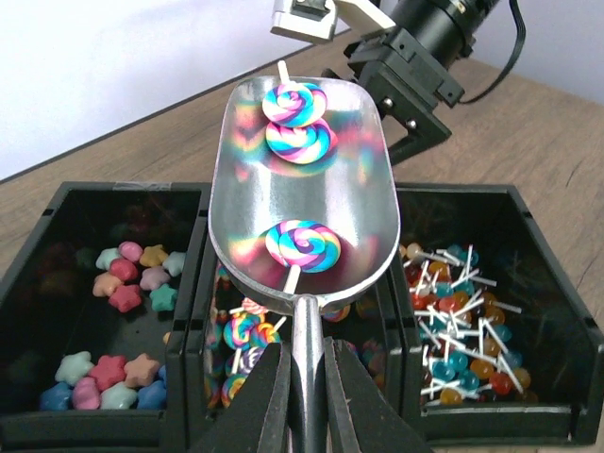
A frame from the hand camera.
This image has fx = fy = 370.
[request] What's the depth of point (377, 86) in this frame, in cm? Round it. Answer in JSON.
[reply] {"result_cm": 22}
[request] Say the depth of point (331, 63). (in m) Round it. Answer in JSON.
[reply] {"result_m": 0.62}
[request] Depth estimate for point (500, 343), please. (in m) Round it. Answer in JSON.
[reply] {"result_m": 0.27}
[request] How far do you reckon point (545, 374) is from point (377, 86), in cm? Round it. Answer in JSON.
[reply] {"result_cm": 22}
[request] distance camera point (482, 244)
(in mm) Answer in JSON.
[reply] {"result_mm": 330}
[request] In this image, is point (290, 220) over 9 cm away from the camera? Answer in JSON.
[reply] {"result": true}
